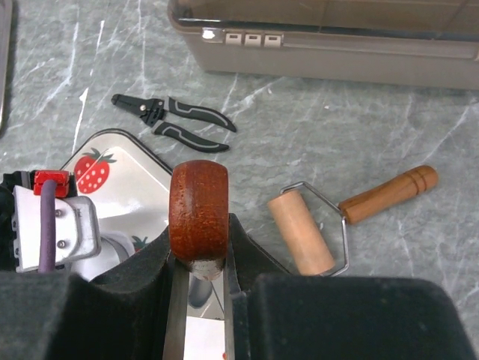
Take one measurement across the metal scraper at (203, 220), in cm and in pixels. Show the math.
Physical size ~ 1.7 cm
Edges: (168, 220), (228, 220)
Size in pixels = 228 - 168 = 60 px
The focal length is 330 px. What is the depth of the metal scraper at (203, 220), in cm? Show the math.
Distance = focal length * physical size / size in pixels = 330 * 1.7 / 60 = 9.3 cm
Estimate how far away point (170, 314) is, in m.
0.077
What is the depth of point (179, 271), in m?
0.093
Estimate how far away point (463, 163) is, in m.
0.389
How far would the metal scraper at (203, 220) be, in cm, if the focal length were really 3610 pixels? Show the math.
Distance = focal length * physical size / size in pixels = 3610 * 1.7 / 60 = 102.3 cm
